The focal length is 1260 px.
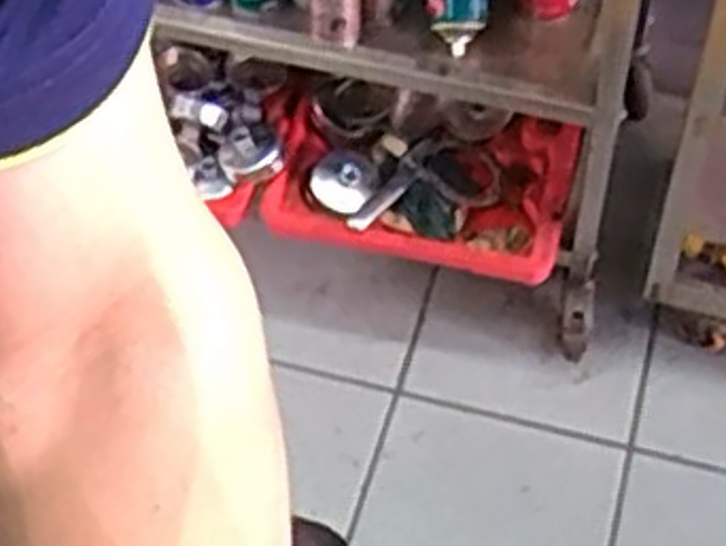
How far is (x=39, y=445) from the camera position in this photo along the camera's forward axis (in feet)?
1.219

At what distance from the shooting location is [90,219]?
0.324 meters

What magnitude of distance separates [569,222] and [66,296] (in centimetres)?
121.2

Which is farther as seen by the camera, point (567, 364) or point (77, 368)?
point (567, 364)

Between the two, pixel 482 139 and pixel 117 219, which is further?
pixel 482 139

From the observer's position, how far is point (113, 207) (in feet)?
1.082

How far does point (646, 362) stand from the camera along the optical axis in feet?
5.533

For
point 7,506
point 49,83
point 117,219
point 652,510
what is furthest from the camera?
point 652,510

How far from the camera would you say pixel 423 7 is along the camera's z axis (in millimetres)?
1386

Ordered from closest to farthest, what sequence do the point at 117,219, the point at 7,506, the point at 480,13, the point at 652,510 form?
the point at 117,219
the point at 7,506
the point at 480,13
the point at 652,510

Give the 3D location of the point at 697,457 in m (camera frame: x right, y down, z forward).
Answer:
(0.430, 0.238, 1.610)

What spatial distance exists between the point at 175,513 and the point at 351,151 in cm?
123.1

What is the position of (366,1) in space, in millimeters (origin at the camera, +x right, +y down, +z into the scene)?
(3, -296, 1363)

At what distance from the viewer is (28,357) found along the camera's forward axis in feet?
1.164

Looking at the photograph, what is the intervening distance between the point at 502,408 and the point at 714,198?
16.49 inches

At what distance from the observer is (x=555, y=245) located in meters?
1.504

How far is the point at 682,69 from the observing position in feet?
5.744

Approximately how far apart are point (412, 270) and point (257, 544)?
1.386m

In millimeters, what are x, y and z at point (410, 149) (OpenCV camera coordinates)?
(61, -157, 1606)

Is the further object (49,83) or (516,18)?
(516,18)

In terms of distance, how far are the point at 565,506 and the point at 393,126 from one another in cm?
52.4

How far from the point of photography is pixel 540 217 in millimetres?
1533
